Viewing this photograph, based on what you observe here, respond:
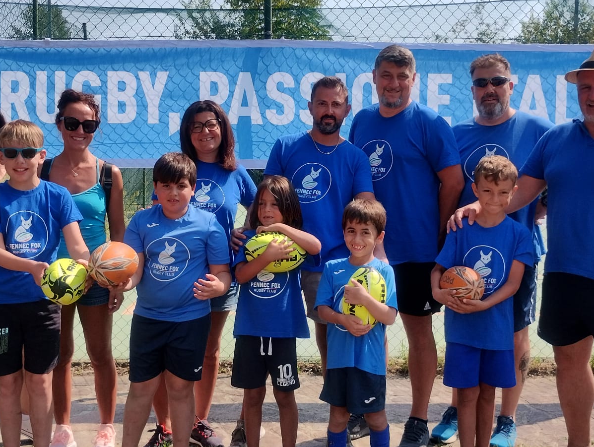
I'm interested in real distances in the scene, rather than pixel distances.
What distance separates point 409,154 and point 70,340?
2.21 meters

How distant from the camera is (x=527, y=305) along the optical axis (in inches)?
166

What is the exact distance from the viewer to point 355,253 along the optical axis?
3491 mm

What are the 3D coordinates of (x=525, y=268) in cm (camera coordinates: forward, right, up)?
(384, 120, -23)

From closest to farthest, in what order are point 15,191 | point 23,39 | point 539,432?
point 15,191 < point 539,432 < point 23,39

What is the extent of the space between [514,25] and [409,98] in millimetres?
2322

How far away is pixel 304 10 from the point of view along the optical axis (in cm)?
570

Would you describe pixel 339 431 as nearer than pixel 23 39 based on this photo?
Yes

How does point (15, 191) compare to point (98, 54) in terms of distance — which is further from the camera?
point (98, 54)

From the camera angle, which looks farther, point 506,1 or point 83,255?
point 506,1

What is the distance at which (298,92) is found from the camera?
5.56 meters

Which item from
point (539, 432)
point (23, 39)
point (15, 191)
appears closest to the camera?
point (15, 191)

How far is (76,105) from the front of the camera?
3838mm

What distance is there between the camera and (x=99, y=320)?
4041mm

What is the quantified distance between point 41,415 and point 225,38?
325 centimetres

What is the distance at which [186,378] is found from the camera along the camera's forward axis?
11.8 feet

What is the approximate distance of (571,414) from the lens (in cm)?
394

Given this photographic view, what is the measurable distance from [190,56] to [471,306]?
308cm

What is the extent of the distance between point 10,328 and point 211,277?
1.01 m

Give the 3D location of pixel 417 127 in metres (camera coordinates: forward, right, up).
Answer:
(4.03, 0.67, 0.53)

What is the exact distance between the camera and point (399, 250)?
13.4 feet

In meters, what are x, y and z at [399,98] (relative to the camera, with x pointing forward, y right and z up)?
(4.02, 0.57, 0.69)

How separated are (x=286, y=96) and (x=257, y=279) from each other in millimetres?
2272
